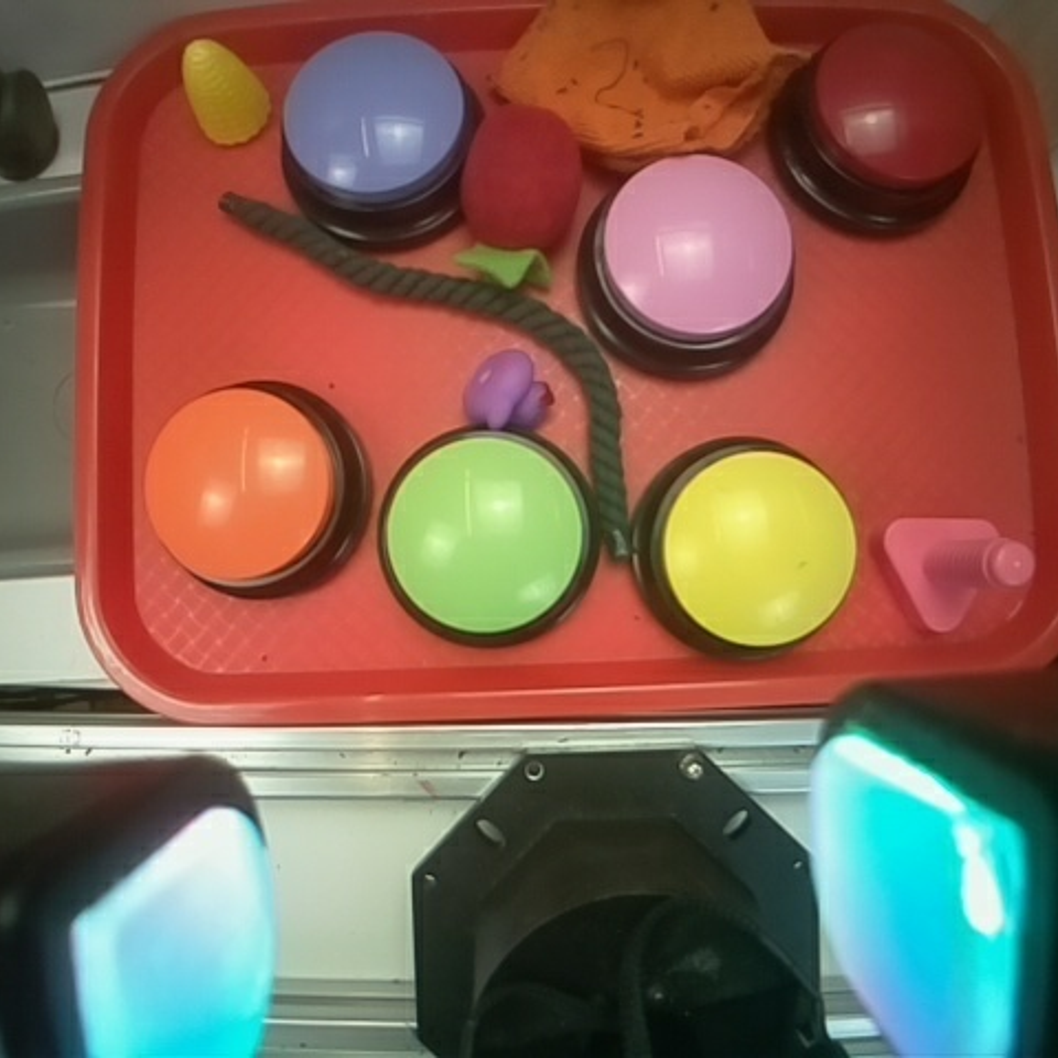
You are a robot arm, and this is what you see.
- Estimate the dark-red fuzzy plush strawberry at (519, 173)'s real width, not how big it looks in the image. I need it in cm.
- The dark-red fuzzy plush strawberry at (519, 173): about 4.3 cm.
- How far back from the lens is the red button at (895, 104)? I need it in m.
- About 0.266 m from the camera.
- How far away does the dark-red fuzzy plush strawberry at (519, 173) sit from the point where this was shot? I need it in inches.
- The dark-red fuzzy plush strawberry at (519, 173) sits about 10.2 in away.
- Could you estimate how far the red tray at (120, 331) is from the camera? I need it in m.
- The depth is 0.292 m.
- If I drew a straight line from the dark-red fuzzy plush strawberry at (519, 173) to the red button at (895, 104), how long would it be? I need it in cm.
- Around 14.8 cm, point to point.
